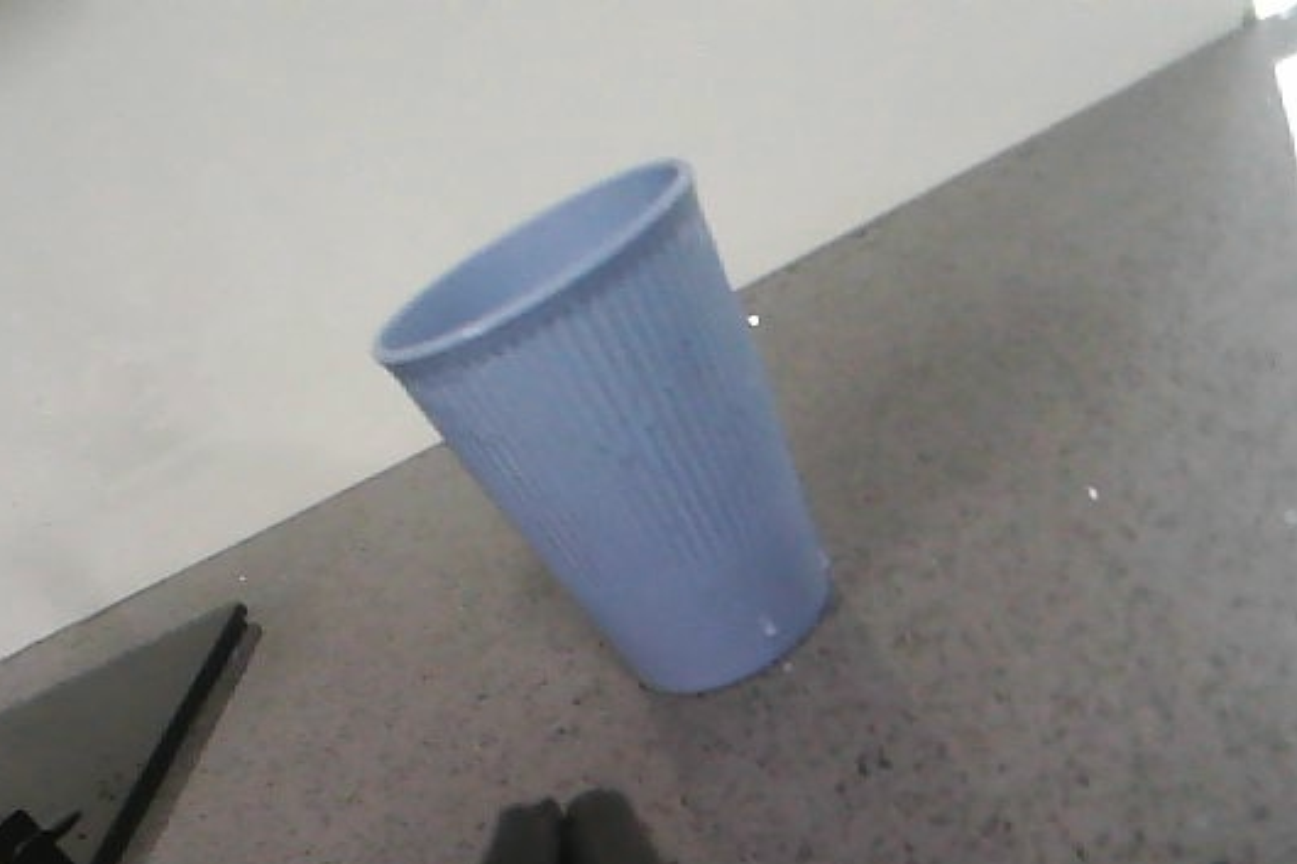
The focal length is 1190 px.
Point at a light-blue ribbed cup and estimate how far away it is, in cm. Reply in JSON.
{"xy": [586, 365], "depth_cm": 24.0}
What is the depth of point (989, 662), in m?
0.25
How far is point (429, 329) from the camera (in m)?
0.29
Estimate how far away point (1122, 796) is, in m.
0.21
